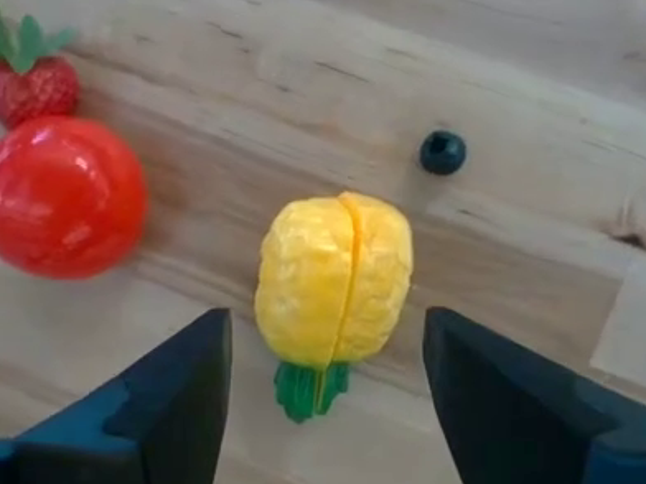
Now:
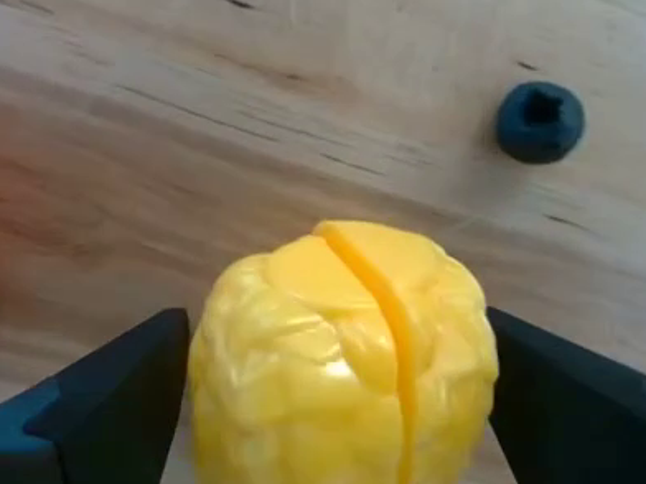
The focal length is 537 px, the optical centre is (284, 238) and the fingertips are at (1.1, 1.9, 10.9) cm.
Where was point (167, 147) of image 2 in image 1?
[244, 161]
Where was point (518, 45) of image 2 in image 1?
[437, 113]
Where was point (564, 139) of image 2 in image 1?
[451, 160]
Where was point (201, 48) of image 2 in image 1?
[264, 111]
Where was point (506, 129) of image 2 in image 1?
[424, 156]
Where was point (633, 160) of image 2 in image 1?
[513, 179]
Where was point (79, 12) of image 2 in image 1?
[208, 93]
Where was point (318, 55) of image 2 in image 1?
[324, 115]
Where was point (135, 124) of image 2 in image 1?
[230, 148]
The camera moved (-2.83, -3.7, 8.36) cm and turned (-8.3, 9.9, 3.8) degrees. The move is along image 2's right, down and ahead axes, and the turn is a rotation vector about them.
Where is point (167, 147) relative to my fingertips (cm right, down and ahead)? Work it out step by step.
Match in image 1: (244, 161)
Lens distortion: small
Without the rotation = (244, 161) rotated by (8.3, -9.9, -3.8) degrees = (137, 82)
Shift in y = 82 - 147 = -65 px
Pixels from centre = 82 - 238 = -156 px
Depth = (focal length · move down - pixels from centre · move ahead) / shift = (537 · (-3.7) - (-156) · 8.36) / (-65) = (-1986.9 - (-1304.16)) / (-65) = -682.74 / (-65) = 10.5 cm
Right of the camera = (x - centre x) · depth / focal length = (167 - 284) · 10.5 / 537 = -2.3 cm
Down from the camera = (y - centre y) · depth / focal length = (147 - 238) · 10.5 / 537 = -1.8 cm
From the fingertips = (right, down, depth) - fingertips = (-2.3, -1.8, 10.5) - (1.1, 1.9, 10.9) = (-3.4, -3.7, -0.4) cm
Would closing now pinch that exact spot? no
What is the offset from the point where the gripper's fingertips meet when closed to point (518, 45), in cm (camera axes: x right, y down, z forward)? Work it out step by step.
Match in image 1: (437, 113)
Lens distortion: small
Without the rotation = (437, 113) rotated by (8.3, -9.9, -3.8) degrees = (334, 26)
Shift in x = 334 - 518 = -184 px
Pixels from centre = 334 - 284 = 50 px
Depth = (focal length · move right - pixels from centre · move ahead) / shift = (537 · (-2.83) - 50 · 8.36) / (-184) = (-1519.71 - 418) / (-184) = -1937.71 / (-184) = 10.5 cm
Right of the camera = (x - centre x) · depth / focal length = (518 - 284) · 10.5 / 537 = 4.6 cm
Down from the camera = (y - centre y) · depth / focal length = (45 - 238) · 10.5 / 537 = -3.8 cm
From the fingertips = (right, down, depth) - fingertips = (4.6, -3.8, 10.5) - (1.1, 1.9, 10.9) = (3.5, -5.7, -0.4) cm
Would closing now pinch that exact spot? no
